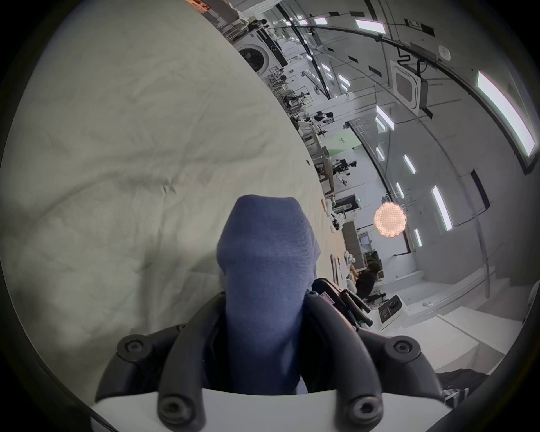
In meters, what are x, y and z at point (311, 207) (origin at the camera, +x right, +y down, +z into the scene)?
(0.140, -0.030, 0.537)

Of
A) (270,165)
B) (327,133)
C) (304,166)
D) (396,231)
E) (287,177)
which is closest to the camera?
(270,165)

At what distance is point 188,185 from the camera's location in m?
0.12

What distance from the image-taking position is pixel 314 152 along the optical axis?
593.9cm

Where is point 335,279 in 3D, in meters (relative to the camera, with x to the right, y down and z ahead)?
(0.262, 0.253, 0.572)

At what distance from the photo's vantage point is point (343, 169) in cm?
423.8

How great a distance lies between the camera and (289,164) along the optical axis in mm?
450

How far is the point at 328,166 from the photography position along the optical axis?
2.58 meters

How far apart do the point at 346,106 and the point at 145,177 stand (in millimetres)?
8153

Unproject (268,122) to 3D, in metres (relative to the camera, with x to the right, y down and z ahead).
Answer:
(-0.006, -0.266, 0.403)

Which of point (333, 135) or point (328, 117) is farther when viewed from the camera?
point (333, 135)

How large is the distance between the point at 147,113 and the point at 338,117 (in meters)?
8.17

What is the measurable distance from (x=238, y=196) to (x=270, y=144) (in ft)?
0.75

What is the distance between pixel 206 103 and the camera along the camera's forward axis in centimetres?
17.3

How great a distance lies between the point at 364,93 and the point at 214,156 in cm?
842.0

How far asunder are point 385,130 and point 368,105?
283.1 cm

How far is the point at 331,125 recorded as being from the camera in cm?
647.6

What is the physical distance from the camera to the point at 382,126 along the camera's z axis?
7.05m

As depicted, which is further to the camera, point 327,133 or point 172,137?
point 327,133

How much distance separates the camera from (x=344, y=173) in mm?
4662

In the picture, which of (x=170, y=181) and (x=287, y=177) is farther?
(x=287, y=177)

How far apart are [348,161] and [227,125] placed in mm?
5444

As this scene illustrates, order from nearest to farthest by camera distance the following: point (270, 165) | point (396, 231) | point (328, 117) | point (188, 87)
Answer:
1. point (188, 87)
2. point (270, 165)
3. point (396, 231)
4. point (328, 117)
